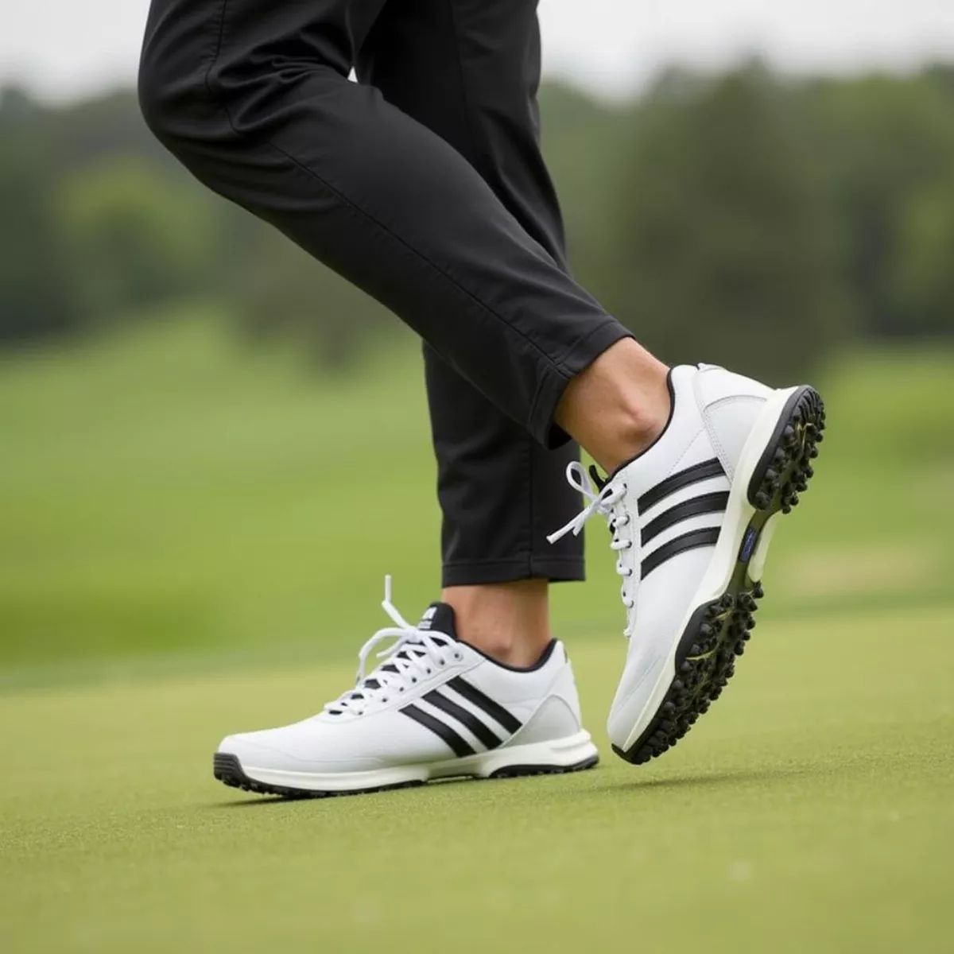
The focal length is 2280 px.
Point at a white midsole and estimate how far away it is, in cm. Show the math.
Position in the image: (723, 548)
Edge pixels: (629, 748), (789, 387)
Apparent size = sqrt((789 - 629)^2 + (748 - 387)^2) = 395 px
Real size ≈ 27.4 cm
Depth = focal length * real size / apparent size = 2280 * 27.4 / 395 = 158.2 cm
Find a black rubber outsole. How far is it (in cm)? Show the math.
Position in the image: (246, 783)
Edge pixels: (220, 781), (598, 760)
Apparent size = sqrt((598 - 220)^2 + (781 - 760)^2) = 379 px
Real size ≈ 28.6 cm
Depth = focal length * real size / apparent size = 2280 * 28.6 / 379 = 172.1 cm
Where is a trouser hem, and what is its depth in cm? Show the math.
Position in the image: (511, 571)
Edge pixels: (443, 574), (583, 568)
Apparent size = sqrt((583 - 443)^2 + (574 - 568)^2) = 140 px
Real size ≈ 11.3 cm
Depth = focal length * real size / apparent size = 2280 * 11.3 / 140 = 184.0 cm
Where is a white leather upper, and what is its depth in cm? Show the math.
Position in the image: (407, 734)
Edge pixels: (221, 752), (573, 686)
Apparent size = sqrt((573 - 221)^2 + (752 - 686)^2) = 358 px
Real size ≈ 28.0 cm
Depth = focal length * real size / apparent size = 2280 * 28.0 / 358 = 178.3 cm
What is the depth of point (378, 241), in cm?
161.6
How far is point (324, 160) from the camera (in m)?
1.619
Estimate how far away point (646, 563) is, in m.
1.623
